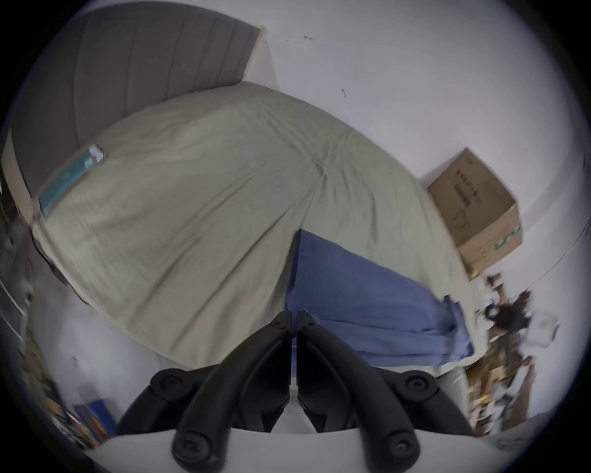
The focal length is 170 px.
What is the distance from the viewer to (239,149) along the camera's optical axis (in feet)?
0.988

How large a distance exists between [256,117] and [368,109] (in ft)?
2.601

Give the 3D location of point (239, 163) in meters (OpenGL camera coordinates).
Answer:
(-0.099, 0.128, -0.278)

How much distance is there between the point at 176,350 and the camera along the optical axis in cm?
11.4

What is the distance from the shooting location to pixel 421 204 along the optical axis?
2.232ft

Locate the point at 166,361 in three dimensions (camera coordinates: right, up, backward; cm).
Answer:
(-11.7, -11.3, -10.3)

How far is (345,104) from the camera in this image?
82.4cm

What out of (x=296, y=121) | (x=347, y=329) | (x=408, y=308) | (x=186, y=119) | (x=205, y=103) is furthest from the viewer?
(x=296, y=121)

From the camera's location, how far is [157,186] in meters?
0.186

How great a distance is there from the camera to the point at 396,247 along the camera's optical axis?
0.355 metres

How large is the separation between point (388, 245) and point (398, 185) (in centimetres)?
44.8

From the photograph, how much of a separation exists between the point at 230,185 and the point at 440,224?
3.286 ft

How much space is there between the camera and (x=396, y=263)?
1.063ft

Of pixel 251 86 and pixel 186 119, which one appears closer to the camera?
pixel 186 119

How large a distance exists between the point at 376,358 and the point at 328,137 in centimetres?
64.3

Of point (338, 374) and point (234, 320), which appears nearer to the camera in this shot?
point (338, 374)

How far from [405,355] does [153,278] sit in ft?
1.196

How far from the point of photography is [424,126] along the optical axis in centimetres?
77.6

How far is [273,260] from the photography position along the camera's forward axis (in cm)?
20.8

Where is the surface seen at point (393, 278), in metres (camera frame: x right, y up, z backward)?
(0.180, -0.076, -0.284)

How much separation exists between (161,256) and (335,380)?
18.8cm

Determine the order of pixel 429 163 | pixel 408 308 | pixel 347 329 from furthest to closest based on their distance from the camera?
1. pixel 429 163
2. pixel 408 308
3. pixel 347 329

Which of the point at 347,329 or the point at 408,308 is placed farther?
the point at 408,308
